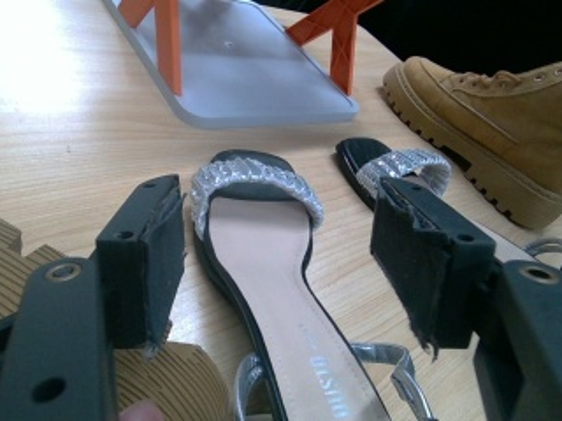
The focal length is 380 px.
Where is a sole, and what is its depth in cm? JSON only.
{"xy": [527, 204], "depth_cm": 42.5}
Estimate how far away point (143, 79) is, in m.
0.343
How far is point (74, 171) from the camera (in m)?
0.247
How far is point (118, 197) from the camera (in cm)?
24.7
